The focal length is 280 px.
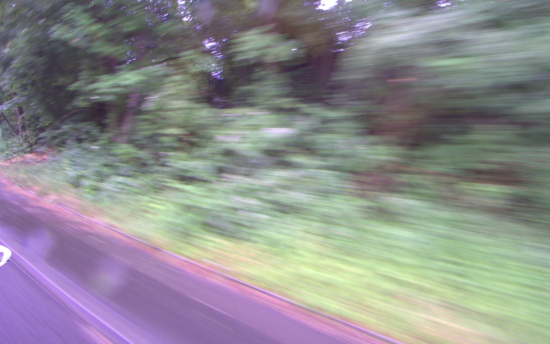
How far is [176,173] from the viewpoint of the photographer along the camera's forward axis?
6.11m

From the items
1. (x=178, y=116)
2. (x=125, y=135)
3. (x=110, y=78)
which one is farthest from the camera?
(x=125, y=135)

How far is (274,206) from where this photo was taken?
454 cm

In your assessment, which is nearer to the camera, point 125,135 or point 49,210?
point 49,210

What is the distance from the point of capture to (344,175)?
5073 millimetres

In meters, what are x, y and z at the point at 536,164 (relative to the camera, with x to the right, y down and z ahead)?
(3.50, -0.20, 3.80)

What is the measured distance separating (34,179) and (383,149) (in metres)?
9.10

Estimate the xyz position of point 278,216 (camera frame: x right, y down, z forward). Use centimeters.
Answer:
(2, 53, 425)

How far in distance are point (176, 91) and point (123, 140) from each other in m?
2.53

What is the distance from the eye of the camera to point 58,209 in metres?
6.34

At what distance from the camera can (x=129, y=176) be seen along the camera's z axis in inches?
275

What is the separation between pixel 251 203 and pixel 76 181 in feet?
17.3

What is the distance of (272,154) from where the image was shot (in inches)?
218

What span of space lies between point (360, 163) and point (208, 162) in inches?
133

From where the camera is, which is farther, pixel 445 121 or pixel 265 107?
pixel 265 107

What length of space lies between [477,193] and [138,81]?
6.18 metres

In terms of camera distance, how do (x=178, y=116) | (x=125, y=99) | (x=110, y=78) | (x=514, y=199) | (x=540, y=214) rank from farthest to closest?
(x=125, y=99) → (x=110, y=78) → (x=178, y=116) → (x=514, y=199) → (x=540, y=214)

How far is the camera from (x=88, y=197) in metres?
6.29

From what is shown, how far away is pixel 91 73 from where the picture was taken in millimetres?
7113

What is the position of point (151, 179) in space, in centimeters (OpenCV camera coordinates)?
(-288, -1, 651)

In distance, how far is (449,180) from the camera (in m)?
4.53

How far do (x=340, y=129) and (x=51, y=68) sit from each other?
378 inches

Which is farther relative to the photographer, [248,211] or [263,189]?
[263,189]
